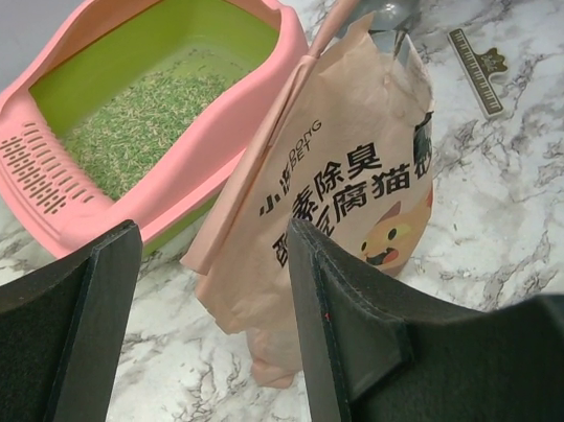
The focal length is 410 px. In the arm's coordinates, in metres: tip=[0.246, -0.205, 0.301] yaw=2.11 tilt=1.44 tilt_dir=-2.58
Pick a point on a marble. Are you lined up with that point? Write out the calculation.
Marble: at (491, 250)
Going straight down, the gripper lands at: (241, 293)
Error right in the image ≈ 0.230 m
Error up in the image ≈ 0.091 m
Image right, in the arm's axes = (cos(yaw), sin(yaw)) = (cos(2.11), sin(2.11)) = (-0.513, 0.858)
Image up, in the arm's axes = (-sin(yaw), cos(yaw)) = (-0.858, -0.513)
Move = error right × image right + error up × image up = 0.230 × (-0.513, 0.858) + 0.091 × (-0.858, -0.513) = (-0.196, 0.151) m
Target = tip + move = (0.246, -0.205) + (-0.196, 0.151) = (0.050, -0.054) m
Distance to move = √((-0.196)² + 0.151²) = 0.247 m
Lined up (within 0.02 m)? 0.247 ≥ 0.02, so no
